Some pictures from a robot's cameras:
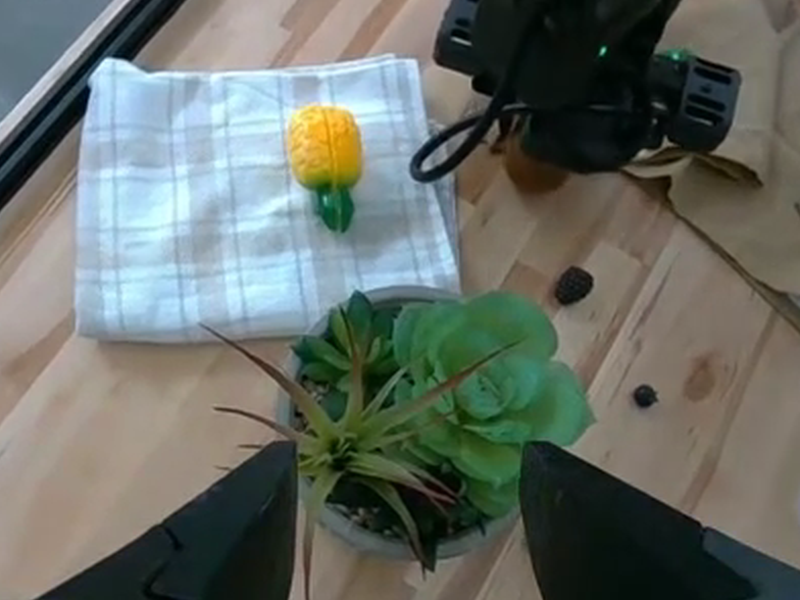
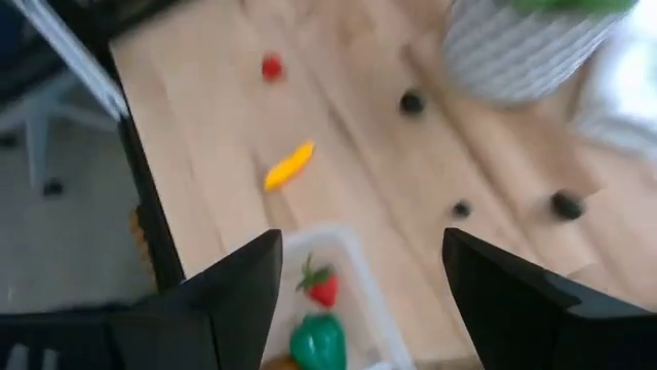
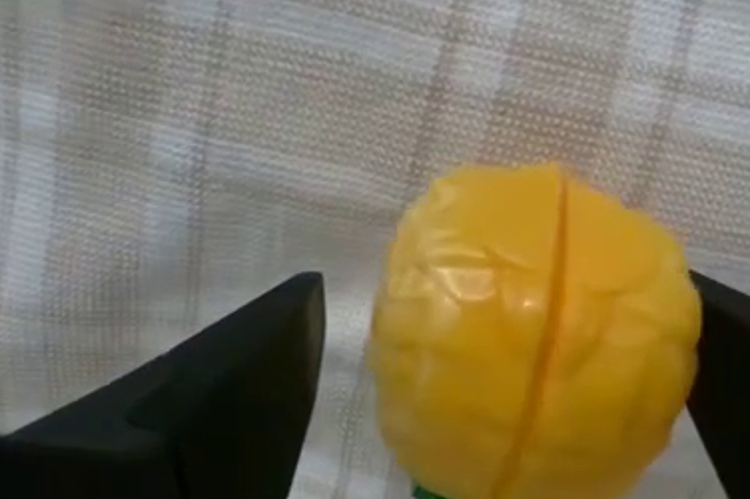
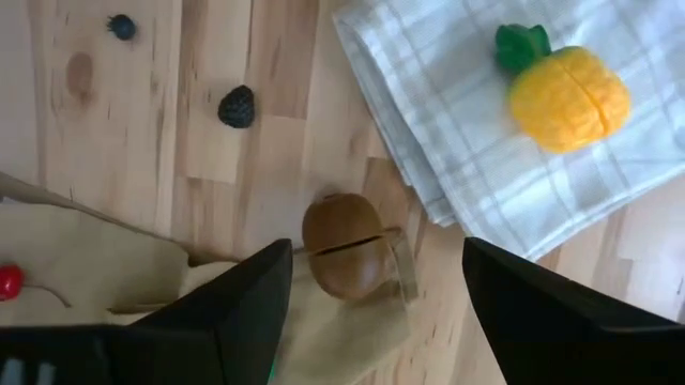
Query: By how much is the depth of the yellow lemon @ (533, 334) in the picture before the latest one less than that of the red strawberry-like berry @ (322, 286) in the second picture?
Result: 21.5 centimeters
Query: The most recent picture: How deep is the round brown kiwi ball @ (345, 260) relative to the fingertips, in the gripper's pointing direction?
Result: about 8.0 centimeters
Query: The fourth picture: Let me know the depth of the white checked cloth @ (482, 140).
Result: about 21.5 centimeters
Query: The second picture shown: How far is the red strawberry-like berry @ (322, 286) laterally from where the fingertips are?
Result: 2.2 centimeters left
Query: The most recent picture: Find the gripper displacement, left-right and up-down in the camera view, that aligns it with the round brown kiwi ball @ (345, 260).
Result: 1.3 centimeters left, 5.2 centimeters down
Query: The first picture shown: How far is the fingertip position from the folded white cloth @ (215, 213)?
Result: about 36.7 centimeters
